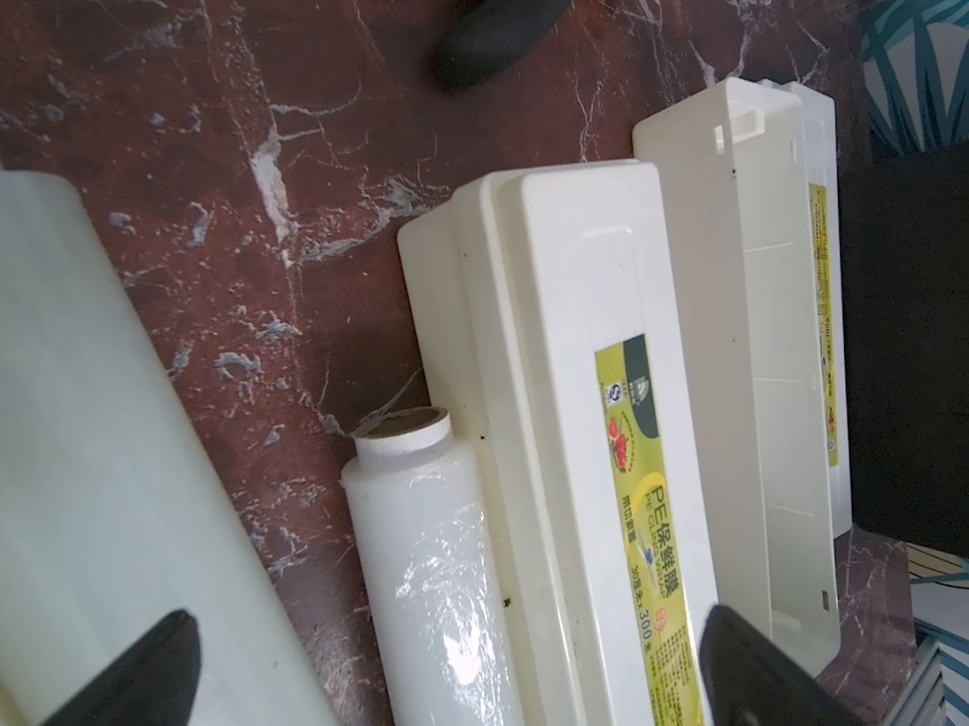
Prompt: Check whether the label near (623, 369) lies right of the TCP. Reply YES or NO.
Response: YES

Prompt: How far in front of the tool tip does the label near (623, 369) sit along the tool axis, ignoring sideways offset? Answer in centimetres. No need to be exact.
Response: 10

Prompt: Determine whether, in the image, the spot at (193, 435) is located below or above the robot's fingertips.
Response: above

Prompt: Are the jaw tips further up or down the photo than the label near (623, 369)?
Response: down

